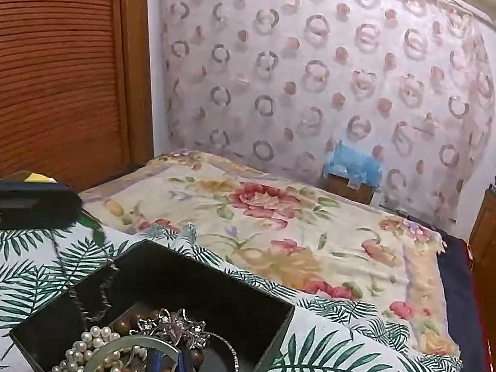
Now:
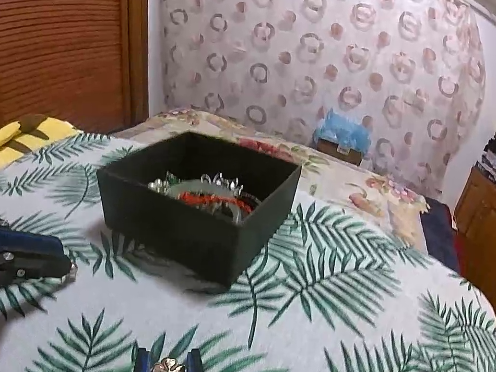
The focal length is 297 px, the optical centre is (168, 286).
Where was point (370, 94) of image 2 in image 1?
[379, 122]
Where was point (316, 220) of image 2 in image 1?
[313, 362]
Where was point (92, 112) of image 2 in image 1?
[86, 158]
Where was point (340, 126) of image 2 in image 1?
[350, 160]
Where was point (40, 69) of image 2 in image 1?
[28, 115]
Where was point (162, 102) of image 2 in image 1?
[167, 140]
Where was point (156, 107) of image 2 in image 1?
[161, 146]
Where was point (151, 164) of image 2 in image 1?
[91, 301]
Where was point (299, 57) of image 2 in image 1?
[304, 86]
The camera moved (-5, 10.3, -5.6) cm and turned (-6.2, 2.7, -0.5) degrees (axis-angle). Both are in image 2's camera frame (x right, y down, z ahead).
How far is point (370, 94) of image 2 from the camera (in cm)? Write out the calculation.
Match in image 1: (379, 122)
Lens distortion: too large to triangulate
Depth by eye ≈ 125.7 cm
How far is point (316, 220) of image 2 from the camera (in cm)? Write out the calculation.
Match in image 1: (313, 362)
Lens distortion: too large to triangulate
Depth by eye ≈ 26.8 cm
